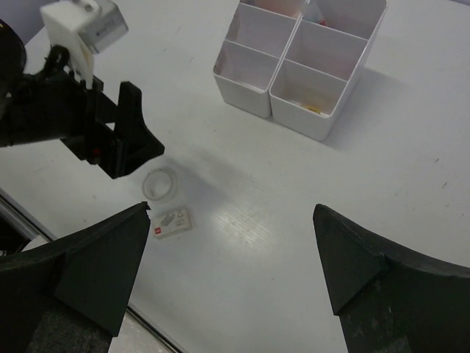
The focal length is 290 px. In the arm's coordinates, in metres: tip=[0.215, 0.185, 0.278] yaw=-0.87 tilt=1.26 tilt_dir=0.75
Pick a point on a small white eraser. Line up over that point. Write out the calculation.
Small white eraser: at (173, 222)
Going straight down, the gripper lands at: (270, 262)
Error right in the image ≈ -0.135 m
Error up in the image ≈ 0.054 m
Image right, in the arm's axes = (cos(yaw), sin(yaw)) = (cos(-0.87), sin(-0.87)) = (0.645, -0.764)
Image up, in the arm's axes = (-sin(yaw), cos(yaw)) = (0.764, 0.645)
Move = error right · image right + error up · image up = -0.135 · (0.645, -0.764) + 0.054 · (0.764, 0.645) = (-0.046, 0.138) m
New position = tip + move = (0.215, 0.185) + (-0.046, 0.138) = (0.169, 0.323) m
Distance to move = √((-0.046)² + 0.138²) = 0.145 m
Lined up already (within 0.02 m)? 0.145 ≥ 0.02, so no
